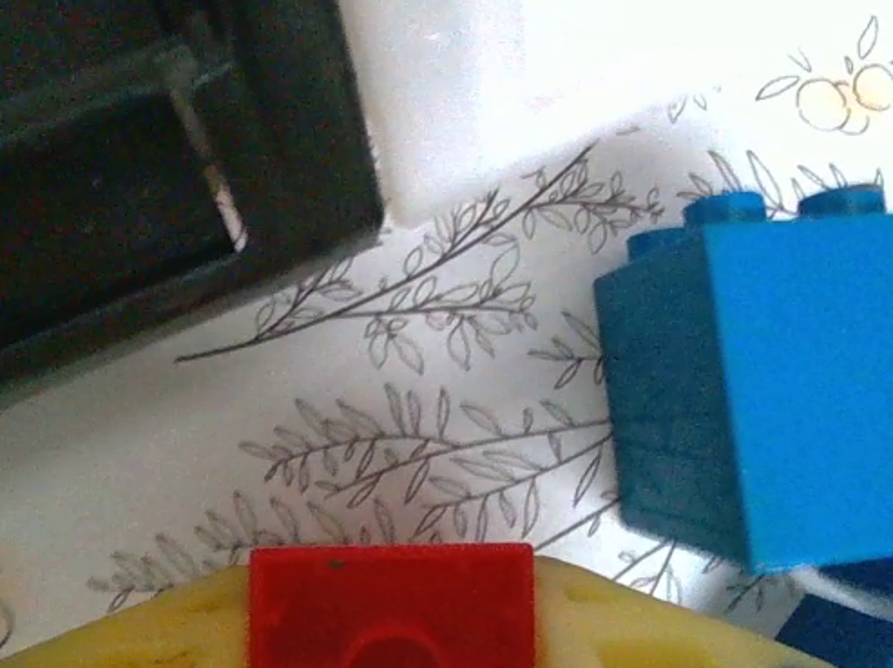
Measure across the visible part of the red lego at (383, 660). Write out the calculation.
Real size: about 2.9 cm
Edges: (249, 662), (533, 658)
Size in pixels = sqrt((533 - 249)^2 + (662 - 658)^2) = 284 px
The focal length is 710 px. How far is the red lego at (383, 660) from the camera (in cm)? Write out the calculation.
Distance = focal length * real size / size in pixels = 710 * 2.9 / 284 = 7.2 cm
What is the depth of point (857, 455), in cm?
7.7
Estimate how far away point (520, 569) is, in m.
0.075
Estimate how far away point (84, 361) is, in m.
0.074
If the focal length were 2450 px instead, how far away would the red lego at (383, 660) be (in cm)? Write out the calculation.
Distance = focal length * real size / size in pixels = 2450 * 2.9 / 284 = 25.0 cm
